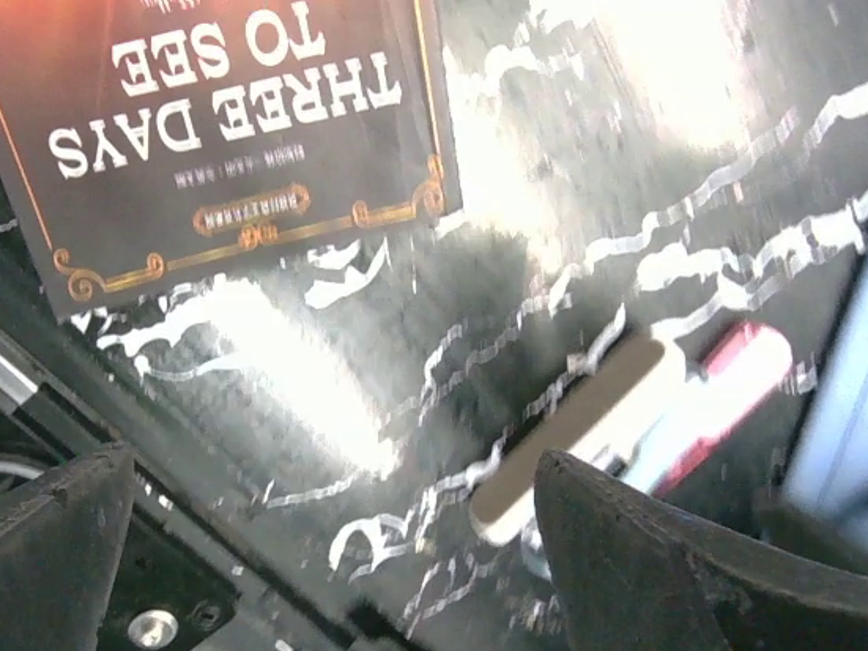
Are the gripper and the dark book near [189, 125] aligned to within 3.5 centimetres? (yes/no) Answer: No
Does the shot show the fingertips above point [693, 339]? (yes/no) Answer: No
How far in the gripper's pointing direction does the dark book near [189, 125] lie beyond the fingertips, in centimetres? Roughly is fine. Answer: ~12 centimetres
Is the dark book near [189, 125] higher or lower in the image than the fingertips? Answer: Higher
